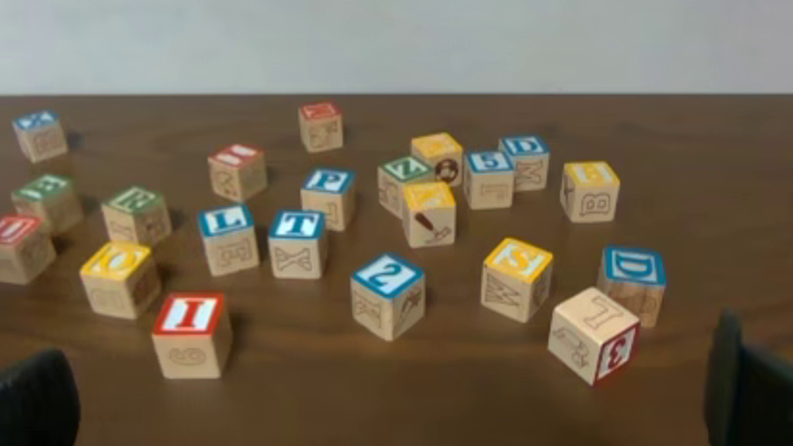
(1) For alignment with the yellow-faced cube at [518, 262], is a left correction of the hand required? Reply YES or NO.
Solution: NO
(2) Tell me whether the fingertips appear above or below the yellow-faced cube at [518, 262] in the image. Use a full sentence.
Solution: In the image, the fingertips are below the yellow-faced cube at [518, 262].
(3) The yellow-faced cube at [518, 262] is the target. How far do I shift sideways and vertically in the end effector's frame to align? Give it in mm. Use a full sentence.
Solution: The sideways and vertical offset from the gripper's axis to the yellow-faced cube at [518, 262] is 71 millimeters to the right and 114 millimeters down.
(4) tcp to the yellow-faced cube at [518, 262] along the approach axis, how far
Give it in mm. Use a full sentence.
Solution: The remaining forward travel before the fingers are even with the yellow-faced cube at [518, 262] is 224 millimeters.
